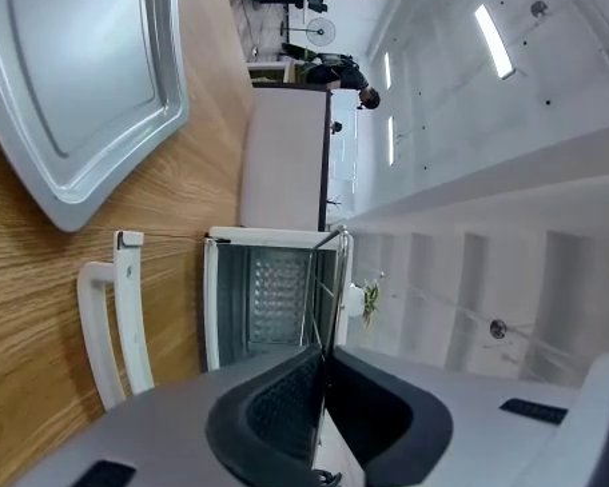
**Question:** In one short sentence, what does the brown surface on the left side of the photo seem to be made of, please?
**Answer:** It seems to be made of wood or a wood-look material.

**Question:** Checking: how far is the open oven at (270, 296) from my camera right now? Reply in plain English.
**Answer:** From the viewpoint of this photo, the open oven at (270, 296) is 54cm away.

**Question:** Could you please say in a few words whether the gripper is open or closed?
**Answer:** It looks closed on something

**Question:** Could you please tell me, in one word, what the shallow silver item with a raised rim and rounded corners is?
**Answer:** Tray

